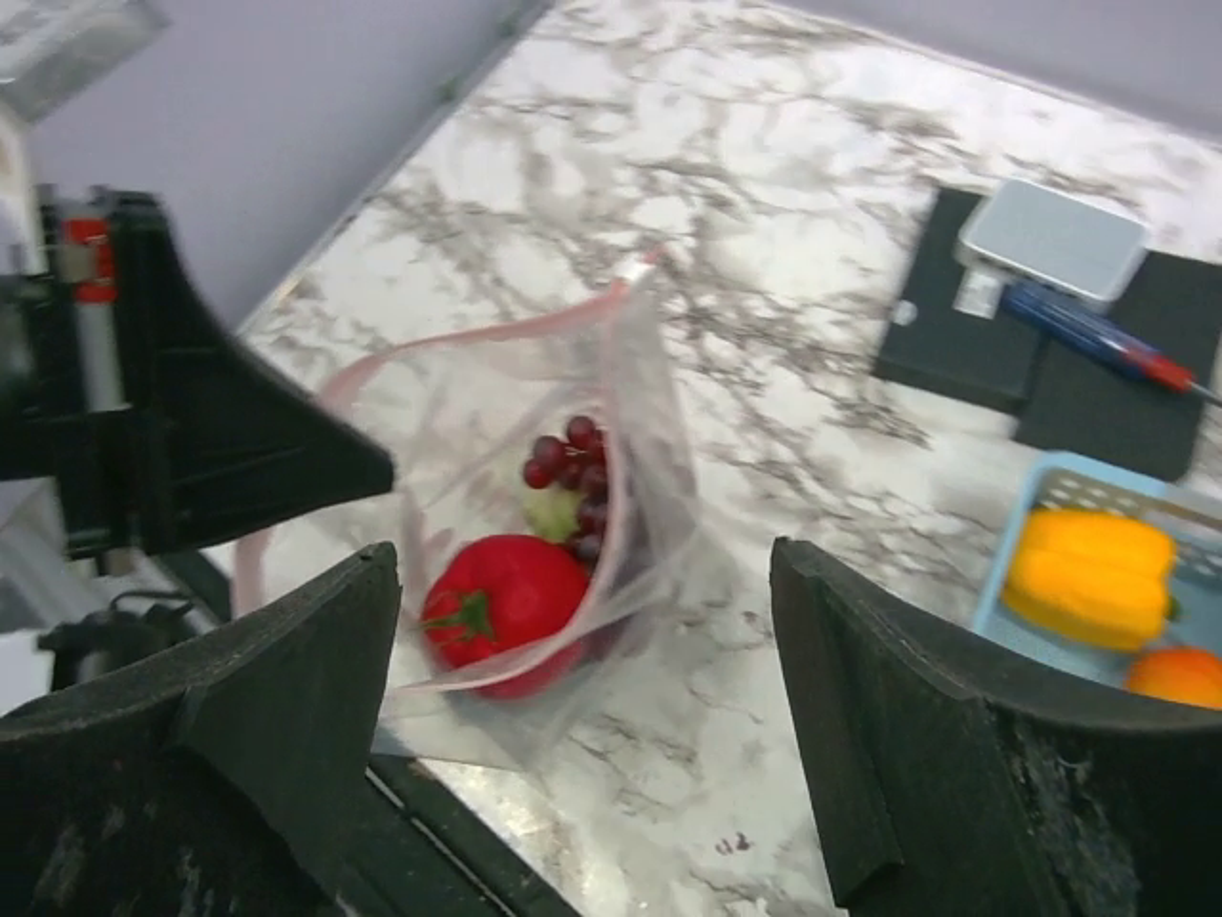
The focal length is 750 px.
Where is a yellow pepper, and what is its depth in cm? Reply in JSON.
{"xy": [1089, 574], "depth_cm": 40.3}
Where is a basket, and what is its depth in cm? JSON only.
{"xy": [1075, 482], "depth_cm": 41.7}
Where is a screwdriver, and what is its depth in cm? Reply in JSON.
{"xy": [1028, 300], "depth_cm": 50.1}
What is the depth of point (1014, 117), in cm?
60.5
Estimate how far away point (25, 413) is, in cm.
18.7
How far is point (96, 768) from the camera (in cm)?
6.3
